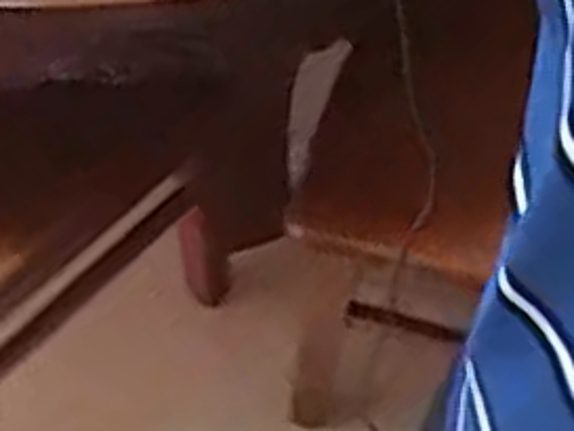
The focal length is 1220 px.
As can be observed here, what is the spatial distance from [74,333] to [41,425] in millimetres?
121

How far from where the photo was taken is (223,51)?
3.267 ft

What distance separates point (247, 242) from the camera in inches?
61.15

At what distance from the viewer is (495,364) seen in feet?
1.572

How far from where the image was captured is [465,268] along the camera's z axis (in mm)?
1051

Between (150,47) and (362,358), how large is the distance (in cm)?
61.0

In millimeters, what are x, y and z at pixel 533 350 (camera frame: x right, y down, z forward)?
(85, 47, 443)

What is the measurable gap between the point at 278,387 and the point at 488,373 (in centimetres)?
109.2

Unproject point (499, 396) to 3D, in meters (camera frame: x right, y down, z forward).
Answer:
(0.078, 0.068, 0.475)

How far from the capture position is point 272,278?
62.90 inches

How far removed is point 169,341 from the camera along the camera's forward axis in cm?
154.6

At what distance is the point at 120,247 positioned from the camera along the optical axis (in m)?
1.354

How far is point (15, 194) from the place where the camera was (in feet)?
3.553

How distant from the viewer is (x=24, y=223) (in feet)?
3.662

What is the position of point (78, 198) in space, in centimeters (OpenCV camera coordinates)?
(-20.1, -1.6, 116.1)
